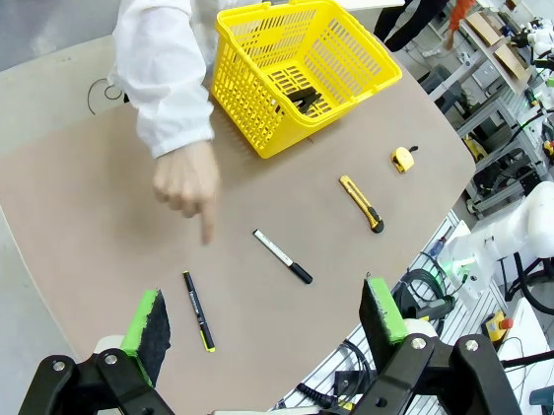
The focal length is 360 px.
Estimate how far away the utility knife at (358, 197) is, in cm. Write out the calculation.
Actual size ≈ 14.2 cm
Opposite edges: (344, 176), (381, 231)
Apparent size = √((381 − 344)² + (231 − 176)²) = 66 px
Depth = focal length × actual size / apparent size = 360 × 14.2 / 66 = 77.5 cm
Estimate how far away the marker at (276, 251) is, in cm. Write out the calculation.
Actual size ≈ 13.8 cm
Opposite edges: (253, 231), (311, 282)
Apparent size = √((311 − 253)² + (282 − 231)²) = 77 px
Depth = focal length × actual size / apparent size = 360 × 13.8 / 77 = 64.5 cm
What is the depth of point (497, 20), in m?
2.107
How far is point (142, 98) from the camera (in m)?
0.448
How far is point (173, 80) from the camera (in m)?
0.442
